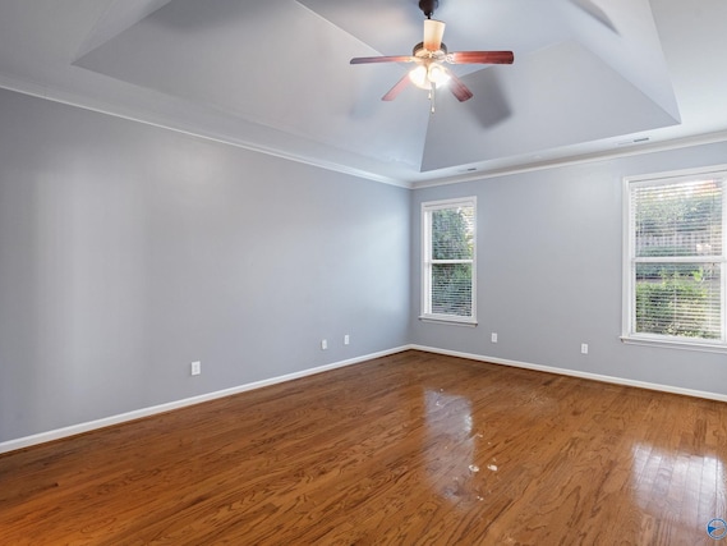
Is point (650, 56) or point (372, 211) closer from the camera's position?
point (650, 56)

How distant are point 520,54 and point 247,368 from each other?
4.03 m

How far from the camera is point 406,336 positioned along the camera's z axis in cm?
631

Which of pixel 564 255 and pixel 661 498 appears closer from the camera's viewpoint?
pixel 661 498

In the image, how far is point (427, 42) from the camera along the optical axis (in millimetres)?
2640

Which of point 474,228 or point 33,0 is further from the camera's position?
point 474,228

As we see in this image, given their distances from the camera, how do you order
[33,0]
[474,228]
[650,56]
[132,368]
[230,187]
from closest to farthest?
[33,0], [650,56], [132,368], [230,187], [474,228]

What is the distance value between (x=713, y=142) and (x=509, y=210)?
2.11 metres

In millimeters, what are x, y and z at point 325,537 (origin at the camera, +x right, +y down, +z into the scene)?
(-183, 1271, 1931)

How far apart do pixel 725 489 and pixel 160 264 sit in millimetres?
4386

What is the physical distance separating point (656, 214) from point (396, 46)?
3.18 metres

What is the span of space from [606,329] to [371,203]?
3318mm

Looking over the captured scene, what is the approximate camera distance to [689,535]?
1.89 m

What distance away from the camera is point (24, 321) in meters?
2.99

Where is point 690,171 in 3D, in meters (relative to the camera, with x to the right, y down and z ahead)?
(3.25, -1.00, 3.88)

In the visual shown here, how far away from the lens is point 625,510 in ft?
6.87

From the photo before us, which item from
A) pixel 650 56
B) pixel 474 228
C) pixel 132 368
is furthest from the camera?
pixel 474 228

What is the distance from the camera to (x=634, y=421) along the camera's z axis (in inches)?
130

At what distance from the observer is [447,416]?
3.48 metres

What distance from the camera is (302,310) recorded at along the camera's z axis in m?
4.79

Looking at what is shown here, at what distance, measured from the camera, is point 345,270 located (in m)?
5.30

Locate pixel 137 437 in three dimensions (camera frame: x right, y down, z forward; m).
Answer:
(-1.74, 1.27, 3.13)

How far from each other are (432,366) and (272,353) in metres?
2.09
